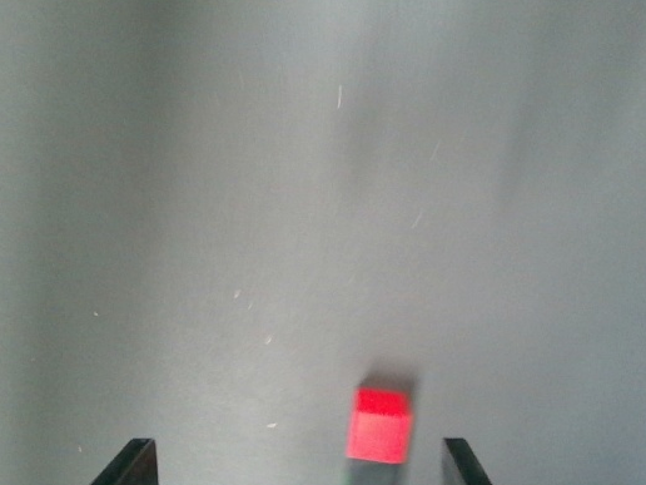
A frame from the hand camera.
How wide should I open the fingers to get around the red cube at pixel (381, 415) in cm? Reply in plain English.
Looks like 4.2 centimetres.

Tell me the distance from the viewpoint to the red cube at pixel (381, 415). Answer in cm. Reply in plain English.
Its depth is about 32.6 centimetres.

